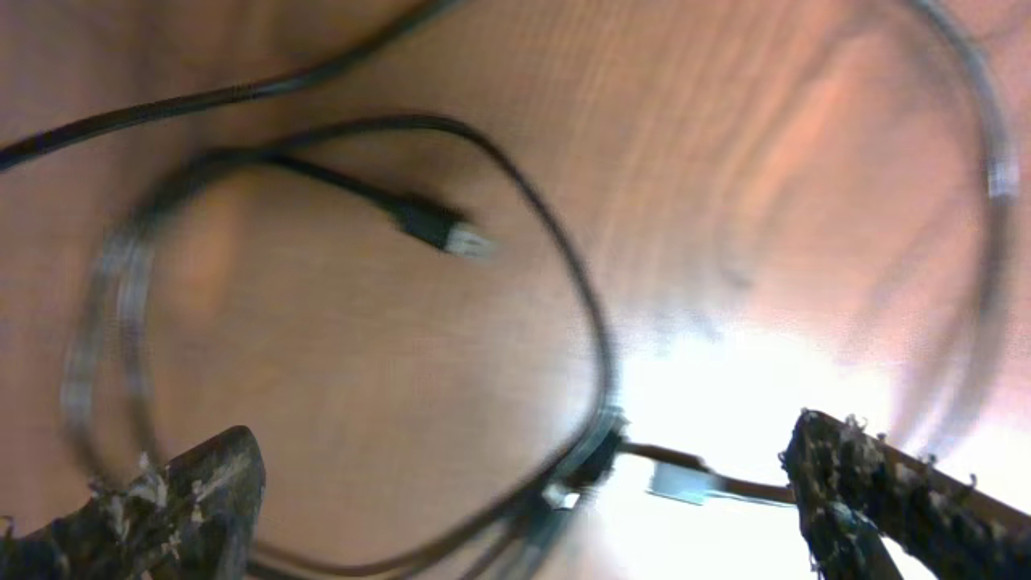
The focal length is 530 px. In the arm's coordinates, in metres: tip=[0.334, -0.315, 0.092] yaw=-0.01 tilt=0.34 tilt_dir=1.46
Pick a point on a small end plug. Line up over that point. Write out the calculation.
Small end plug: at (451, 239)
Going straight down, the gripper lands at: (501, 355)
Offset right in the image ~ -0.018 m
Offset up in the image ~ 0.044 m
Image right, in the arm's axes = (cos(yaw), sin(yaw)) = (cos(-0.01), sin(-0.01)) = (1.000, -0.010)
Image up, in the arm's axes = (-sin(yaw), cos(yaw)) = (0.010, 1.000)
Move = offset right * image right + offset up * image up = -0.018 * (1.000, -0.010) + 0.044 * (0.010, 1.000) = (-0.018, 0.044) m
Goal = tip + move = (0.334, -0.315) + (-0.018, 0.044) = (0.316, -0.271) m
Length of the move = sqrt((-0.018)**2 + 0.044**2) = 0.048 m
Lined up to begin with (within 0.02 m)? 0.048 >= 0.02, so no
